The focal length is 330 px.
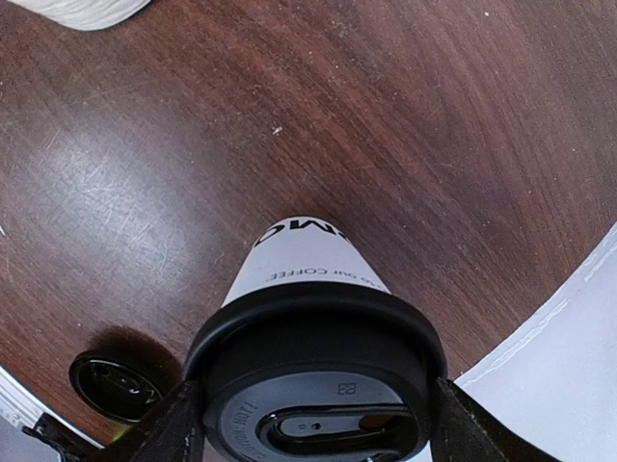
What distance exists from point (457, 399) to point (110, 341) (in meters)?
0.25

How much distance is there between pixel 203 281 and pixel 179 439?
0.447 feet

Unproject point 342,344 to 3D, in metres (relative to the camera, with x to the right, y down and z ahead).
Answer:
(0.007, 0.029, 0.080)

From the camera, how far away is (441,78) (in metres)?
0.17

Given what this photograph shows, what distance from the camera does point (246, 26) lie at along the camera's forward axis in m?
0.15

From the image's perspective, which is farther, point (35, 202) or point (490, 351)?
point (490, 351)

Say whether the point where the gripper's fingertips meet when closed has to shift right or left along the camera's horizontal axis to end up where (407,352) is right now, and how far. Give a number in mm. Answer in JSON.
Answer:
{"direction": "right", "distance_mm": 25}

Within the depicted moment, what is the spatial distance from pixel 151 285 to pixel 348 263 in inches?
5.79

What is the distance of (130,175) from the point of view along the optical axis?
17.4 cm

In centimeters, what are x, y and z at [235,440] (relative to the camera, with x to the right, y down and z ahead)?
(-2.5, 6.7, 8.6)

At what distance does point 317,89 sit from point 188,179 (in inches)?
3.49

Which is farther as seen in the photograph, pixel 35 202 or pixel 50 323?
pixel 50 323

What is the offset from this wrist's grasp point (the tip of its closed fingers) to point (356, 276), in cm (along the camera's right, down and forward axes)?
(1.2, -3.9, 1.3)

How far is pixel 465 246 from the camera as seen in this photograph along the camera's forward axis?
207 millimetres

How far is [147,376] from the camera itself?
200mm

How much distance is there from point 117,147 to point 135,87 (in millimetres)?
38

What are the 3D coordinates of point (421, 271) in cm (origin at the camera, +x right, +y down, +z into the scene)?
(7.3, 2.9, 21.0)

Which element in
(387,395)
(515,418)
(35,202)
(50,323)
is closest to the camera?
(387,395)

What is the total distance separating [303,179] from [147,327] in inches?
6.13

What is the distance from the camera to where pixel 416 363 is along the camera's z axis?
3.40 inches

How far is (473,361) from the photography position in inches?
9.76

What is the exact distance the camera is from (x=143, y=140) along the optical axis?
0.551ft

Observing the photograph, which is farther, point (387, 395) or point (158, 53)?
point (158, 53)

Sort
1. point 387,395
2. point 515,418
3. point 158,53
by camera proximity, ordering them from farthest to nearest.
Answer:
point 515,418, point 158,53, point 387,395

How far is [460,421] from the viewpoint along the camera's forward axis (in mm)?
71

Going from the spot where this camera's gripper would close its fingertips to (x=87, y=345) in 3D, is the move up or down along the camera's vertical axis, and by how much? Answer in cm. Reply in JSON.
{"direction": "down", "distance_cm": 4.2}

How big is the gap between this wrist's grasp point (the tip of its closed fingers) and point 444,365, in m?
0.04
